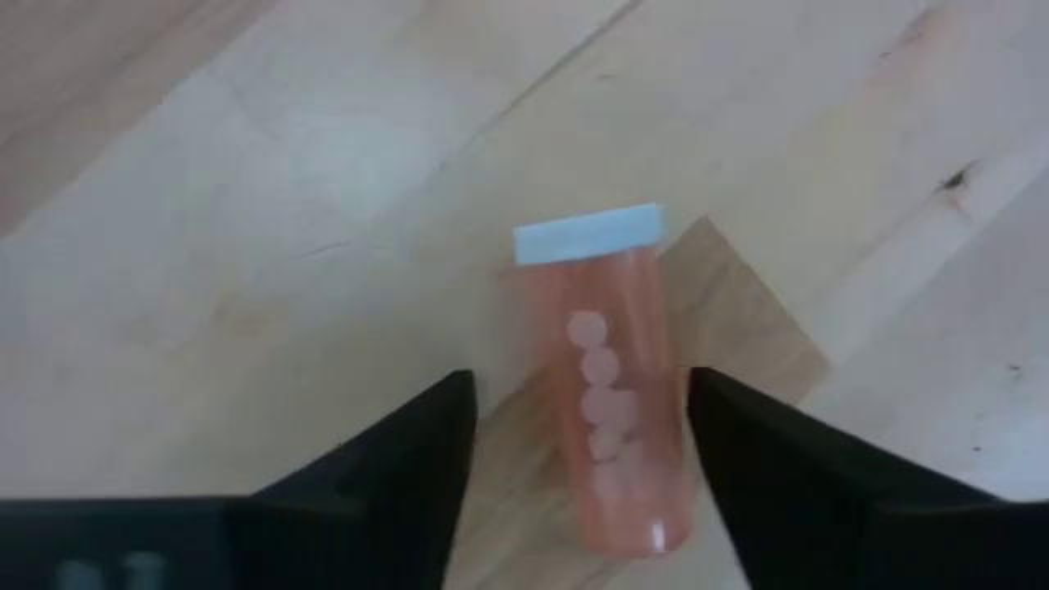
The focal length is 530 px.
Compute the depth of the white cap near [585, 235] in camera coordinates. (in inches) The depth is 3.8 in.
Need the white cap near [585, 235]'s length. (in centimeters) I'd guess 2.9 cm.
